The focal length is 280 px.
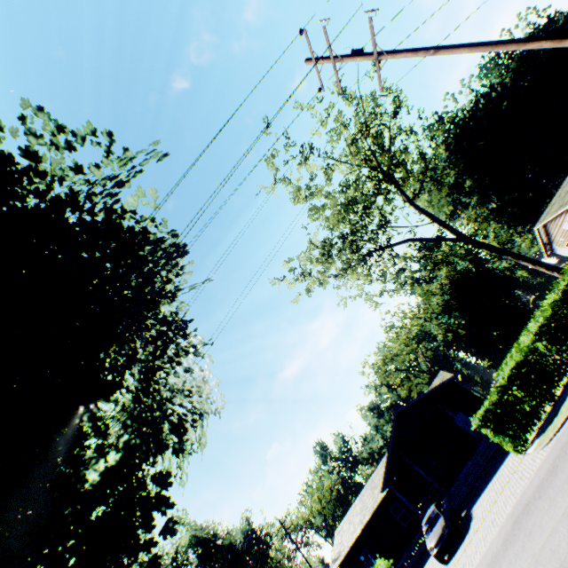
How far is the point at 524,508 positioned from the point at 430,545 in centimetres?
896

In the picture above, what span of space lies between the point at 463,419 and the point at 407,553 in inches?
482

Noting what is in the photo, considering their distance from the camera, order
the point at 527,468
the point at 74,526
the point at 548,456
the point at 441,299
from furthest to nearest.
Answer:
the point at 441,299
the point at 527,468
the point at 548,456
the point at 74,526

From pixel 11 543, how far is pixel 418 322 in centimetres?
5585

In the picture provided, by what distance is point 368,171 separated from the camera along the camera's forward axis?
2123cm

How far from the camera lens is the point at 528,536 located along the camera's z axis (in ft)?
25.9

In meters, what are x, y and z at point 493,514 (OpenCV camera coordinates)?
(8.77, 9.62, 11.87)

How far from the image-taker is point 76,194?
9.54 metres

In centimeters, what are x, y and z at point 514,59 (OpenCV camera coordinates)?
(5101, -4964, 6291)

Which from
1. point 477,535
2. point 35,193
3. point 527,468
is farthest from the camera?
point 477,535

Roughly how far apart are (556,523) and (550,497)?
4.88 ft

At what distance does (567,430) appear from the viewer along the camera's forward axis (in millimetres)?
9969

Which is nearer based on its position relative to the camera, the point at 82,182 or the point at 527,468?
the point at 82,182

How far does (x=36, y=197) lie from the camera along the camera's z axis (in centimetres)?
667

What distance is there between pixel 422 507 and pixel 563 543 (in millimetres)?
21024

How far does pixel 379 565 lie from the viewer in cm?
1692

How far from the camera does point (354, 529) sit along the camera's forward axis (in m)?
26.7

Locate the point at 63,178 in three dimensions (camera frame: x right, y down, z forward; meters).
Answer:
(-6.37, -3.04, 8.20)

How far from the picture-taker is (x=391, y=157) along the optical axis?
879 inches

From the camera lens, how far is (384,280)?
76.5 feet

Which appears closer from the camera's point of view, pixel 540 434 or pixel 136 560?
pixel 136 560

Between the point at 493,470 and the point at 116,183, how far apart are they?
25.2 meters

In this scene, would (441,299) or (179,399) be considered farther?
(441,299)
